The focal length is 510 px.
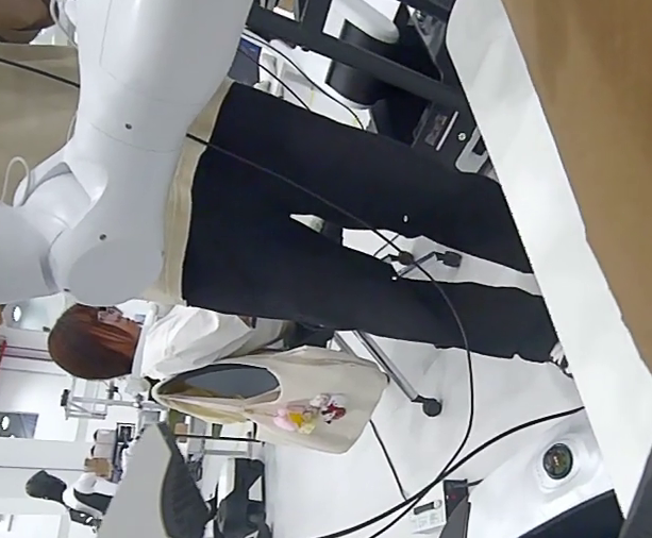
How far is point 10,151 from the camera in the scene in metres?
0.748

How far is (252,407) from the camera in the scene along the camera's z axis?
49.99 inches

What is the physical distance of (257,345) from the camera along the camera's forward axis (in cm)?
129.4

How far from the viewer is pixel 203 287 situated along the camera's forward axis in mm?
819

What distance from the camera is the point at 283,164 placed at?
2.641 feet

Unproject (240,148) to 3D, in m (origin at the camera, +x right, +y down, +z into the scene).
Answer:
(-0.116, -0.159, 0.790)

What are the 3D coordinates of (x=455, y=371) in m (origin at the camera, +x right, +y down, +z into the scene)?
(0.352, 0.295, 1.421)

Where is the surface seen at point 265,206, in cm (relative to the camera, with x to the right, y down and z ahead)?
(-8.9, -8.4, 82.1)

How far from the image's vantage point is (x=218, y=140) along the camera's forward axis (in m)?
0.784

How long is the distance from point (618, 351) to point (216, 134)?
2.142 feet

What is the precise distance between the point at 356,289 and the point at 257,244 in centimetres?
17.2

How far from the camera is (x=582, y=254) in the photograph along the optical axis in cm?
28.3

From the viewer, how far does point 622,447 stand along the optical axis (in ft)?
0.733

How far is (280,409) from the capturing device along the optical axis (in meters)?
1.275
